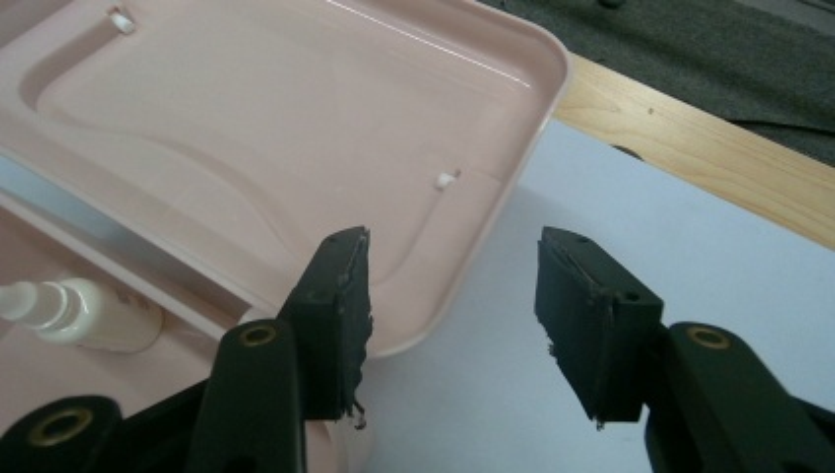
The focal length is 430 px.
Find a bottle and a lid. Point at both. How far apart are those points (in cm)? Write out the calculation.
Bottle: pixel (77, 310), depth: about 18.4 cm
Lid: pixel (256, 123), depth: about 17.8 cm
Gap in the image plane: about 11.3 cm
Depth gap = 18.4 - 17.8 = 0.6 cm
Distance = sqrt(gap in the image plane^2 + depth gap^2) = sqrt(11.3^2 + 0.6^2) = 11.3 cm
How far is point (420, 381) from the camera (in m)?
0.23
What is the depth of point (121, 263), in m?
0.12
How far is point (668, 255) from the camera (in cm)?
25.3
